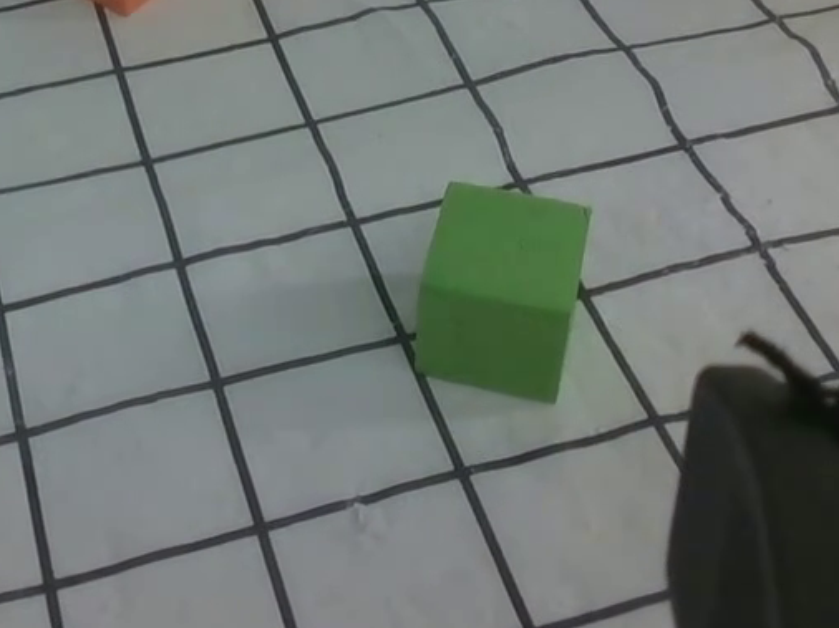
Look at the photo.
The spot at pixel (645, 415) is 0 millimetres above the table.
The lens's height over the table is 302 millimetres.
